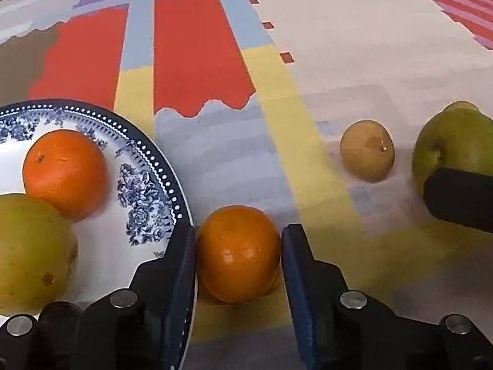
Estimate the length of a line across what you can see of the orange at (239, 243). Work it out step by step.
Real size ≈ 3.5 cm
Opposite edges: (239, 205), (239, 304)
Apparent size = 304 - 205 = 99 px
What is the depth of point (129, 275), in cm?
12.5
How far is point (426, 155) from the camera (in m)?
0.133
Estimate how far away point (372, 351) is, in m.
0.060
